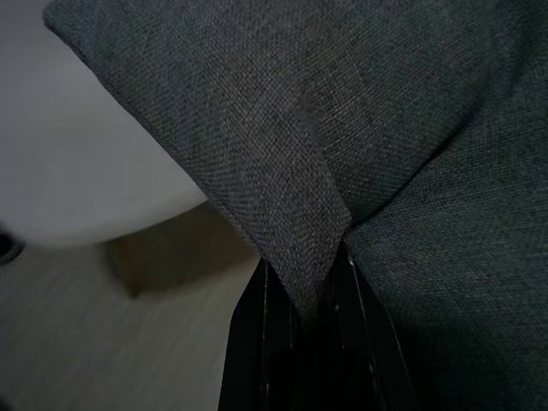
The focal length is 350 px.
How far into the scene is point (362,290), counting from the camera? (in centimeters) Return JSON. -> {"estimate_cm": 7.4}
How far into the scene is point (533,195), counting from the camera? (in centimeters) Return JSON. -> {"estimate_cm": 8.9}
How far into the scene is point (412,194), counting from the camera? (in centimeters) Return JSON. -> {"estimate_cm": 9.9}
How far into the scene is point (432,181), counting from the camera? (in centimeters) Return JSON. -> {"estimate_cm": 9.8}
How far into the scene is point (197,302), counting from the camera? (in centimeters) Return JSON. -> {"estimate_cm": 85.2}
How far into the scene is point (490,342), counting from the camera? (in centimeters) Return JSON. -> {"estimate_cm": 7.8}
